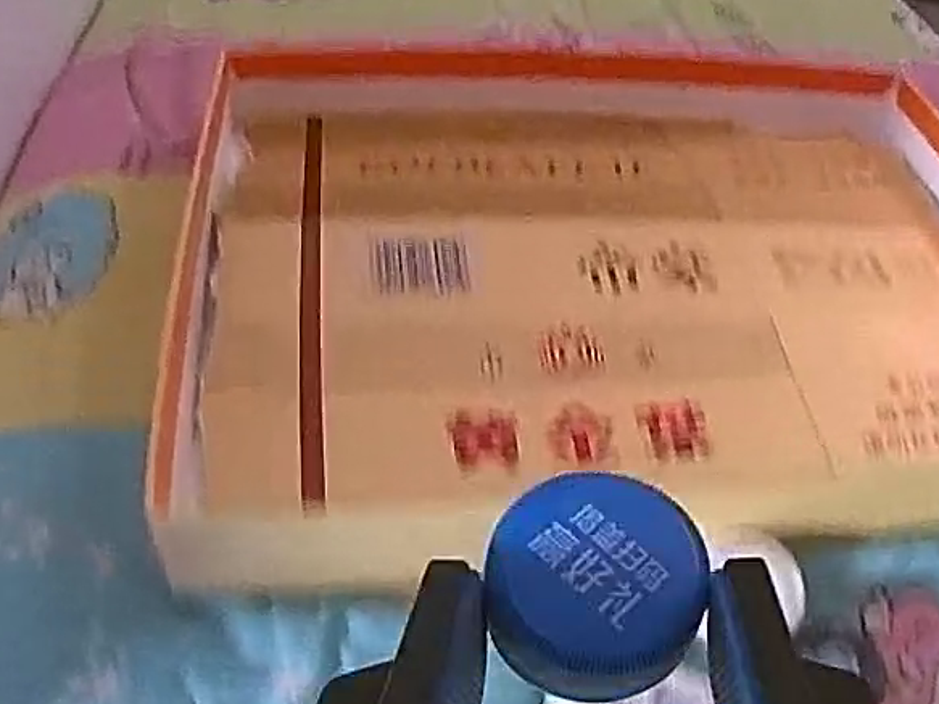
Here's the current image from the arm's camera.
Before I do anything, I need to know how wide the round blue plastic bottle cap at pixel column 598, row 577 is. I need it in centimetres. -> 2.8 centimetres wide.
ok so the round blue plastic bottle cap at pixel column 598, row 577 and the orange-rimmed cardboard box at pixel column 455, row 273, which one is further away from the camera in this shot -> It would be the orange-rimmed cardboard box.
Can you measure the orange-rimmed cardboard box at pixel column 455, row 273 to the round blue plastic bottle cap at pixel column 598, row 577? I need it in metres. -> About 0.211 metres, straight-line.
